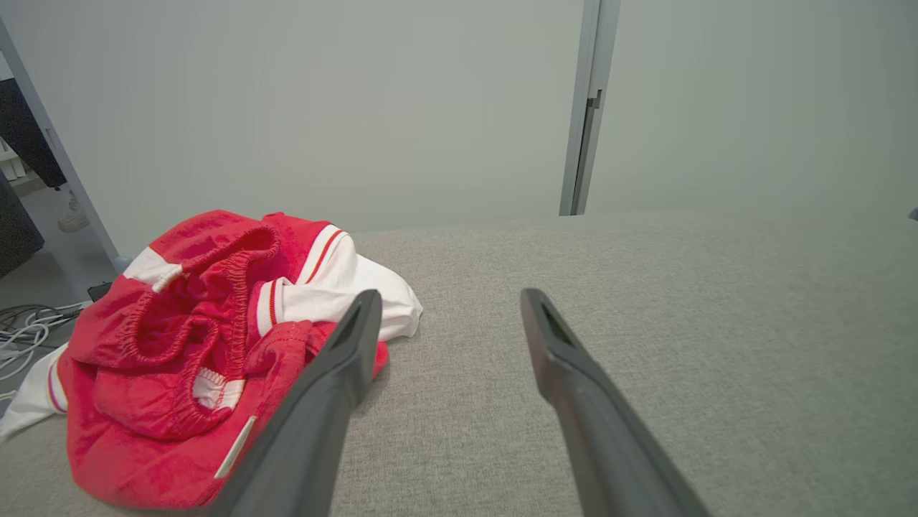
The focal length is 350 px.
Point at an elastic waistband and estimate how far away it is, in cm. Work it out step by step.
Pixel: (239, 288)
Edges: (134, 309), (247, 338)
Span in pixels = sqrt((247 - 134)^2 + (338 - 309)^2) = 117 px
Actual span: about 7.0 cm
Distance from the camera = focal length * actual span / span in pixels = 350 * 7.0 / 117 = 20.9 cm
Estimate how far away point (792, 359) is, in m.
0.243
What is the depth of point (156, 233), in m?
0.720
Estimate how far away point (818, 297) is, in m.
0.300
